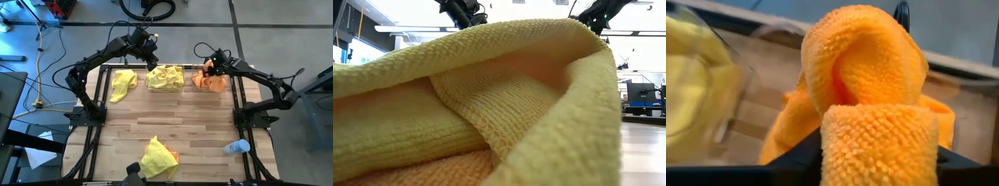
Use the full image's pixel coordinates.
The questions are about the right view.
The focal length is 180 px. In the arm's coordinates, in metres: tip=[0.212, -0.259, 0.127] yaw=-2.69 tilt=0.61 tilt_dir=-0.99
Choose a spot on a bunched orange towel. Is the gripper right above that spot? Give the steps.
Bunched orange towel: at (870, 62)
Spot straight below the gripper: (862, 127)
Error right in the picture ≈ 0.005 m
Error up in the picture ≈ 0.028 m
Picture right, in the arm's axes = (cos(yaw), sin(yaw)) = (cos(-2.69), sin(-2.69)) = (-0.900, -0.436)
Picture up, in the arm's axes = (-sin(yaw), cos(yaw)) = (0.436, -0.900)
Move = error right × picture right + error up × picture up = 0.005 × (-0.900, -0.436) + 0.028 × (0.436, -0.900) = (0.008, -0.027) m
Target = tip + move = (0.212, -0.259) + (0.008, -0.027) = (0.220, -0.286) m
Length of the move = √(0.008² + (-0.027)²) = 0.028 m
Lined up (within 0.02 m)? 0.028 ≥ 0.02, so no
